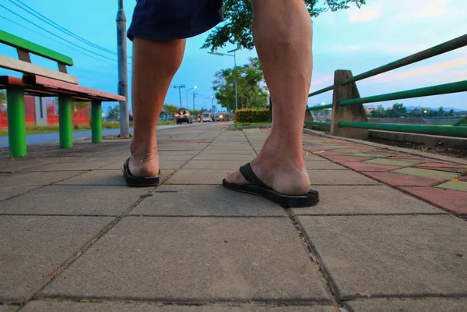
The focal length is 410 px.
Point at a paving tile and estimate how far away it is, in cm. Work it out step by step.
Location: (194, 261)
Opposite edges: (42, 292), (310, 261)
Span in the image = sqrt((310 - 42)^2 + (292 - 261)^2) = 270 px
True span: about 35.7 cm
Depth = focal length * true span / span in the image = 410 * 35.7 / 270 = 54.2 cm
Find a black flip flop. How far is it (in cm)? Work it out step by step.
Location: (271, 193)
Opposite edges: (224, 179), (316, 203)
Span in the image = sqrt((316 - 224)^2 + (203 - 179)^2) = 95 px
True span: about 18.5 cm
Depth = focal length * true span / span in the image = 410 * 18.5 / 95 = 79.8 cm
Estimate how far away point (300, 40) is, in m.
0.768
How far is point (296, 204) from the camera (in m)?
0.745
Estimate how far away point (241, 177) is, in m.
0.857
